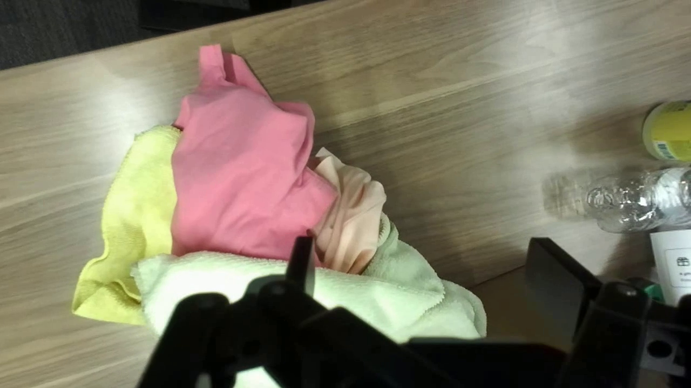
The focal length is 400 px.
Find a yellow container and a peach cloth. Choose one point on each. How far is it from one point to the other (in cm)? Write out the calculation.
Yellow container: at (669, 131), depth ≈ 43.0 cm
Peach cloth: at (356, 216), depth ≈ 27.2 cm
Offset in the image plane ≈ 35.3 cm
Depth offset = 43.0 - 27.2 = 15.8 cm
Distance = √(offset in the image plane² + depth offset²) = √(35.3² + 15.8²) = 38.7 cm
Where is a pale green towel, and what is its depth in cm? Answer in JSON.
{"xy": [399, 302], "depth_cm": 26.1}
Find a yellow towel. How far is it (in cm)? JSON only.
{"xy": [134, 216], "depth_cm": 32.4}
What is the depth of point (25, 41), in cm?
100.2
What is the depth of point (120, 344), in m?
0.386
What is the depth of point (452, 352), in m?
0.092
